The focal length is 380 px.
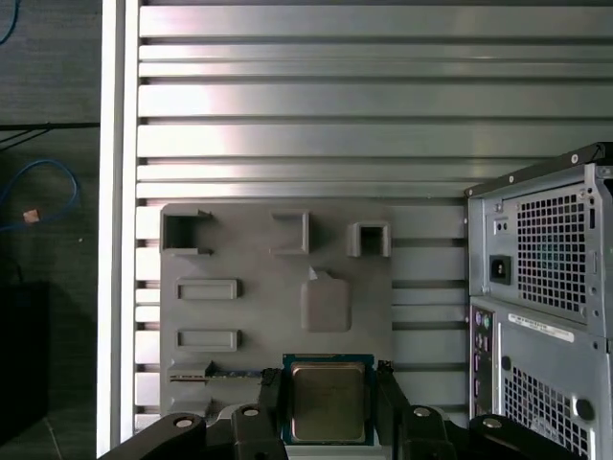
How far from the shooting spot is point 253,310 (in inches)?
14.01

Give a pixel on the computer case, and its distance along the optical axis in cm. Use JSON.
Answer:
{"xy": [546, 288], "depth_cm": 26.5}

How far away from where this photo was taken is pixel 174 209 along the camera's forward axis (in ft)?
1.071

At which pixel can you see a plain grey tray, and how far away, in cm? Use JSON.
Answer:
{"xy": [250, 317], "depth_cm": 35.6}

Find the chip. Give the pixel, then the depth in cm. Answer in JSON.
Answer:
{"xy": [328, 403], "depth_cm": 15.1}

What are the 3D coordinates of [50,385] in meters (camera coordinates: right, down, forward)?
(-0.816, 0.480, 1.190)

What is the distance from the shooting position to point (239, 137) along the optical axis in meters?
0.367

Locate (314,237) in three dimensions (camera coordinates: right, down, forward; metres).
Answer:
(0.007, 0.002, 0.359)

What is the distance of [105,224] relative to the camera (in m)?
0.365

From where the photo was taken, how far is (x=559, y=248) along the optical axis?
248mm

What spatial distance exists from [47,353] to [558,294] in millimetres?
1400

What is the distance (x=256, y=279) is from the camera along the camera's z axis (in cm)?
35.7

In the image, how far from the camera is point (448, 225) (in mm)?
366

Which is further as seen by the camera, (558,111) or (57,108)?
(57,108)

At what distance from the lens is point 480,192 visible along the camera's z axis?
13.02 inches

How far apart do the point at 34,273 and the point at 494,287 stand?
1361mm

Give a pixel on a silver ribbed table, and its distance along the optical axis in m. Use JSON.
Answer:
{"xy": [288, 96], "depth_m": 0.369}

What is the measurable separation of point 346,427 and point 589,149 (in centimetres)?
19.1

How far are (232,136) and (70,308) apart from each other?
112.6 centimetres

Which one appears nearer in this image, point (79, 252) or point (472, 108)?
point (472, 108)

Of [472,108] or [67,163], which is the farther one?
[67,163]
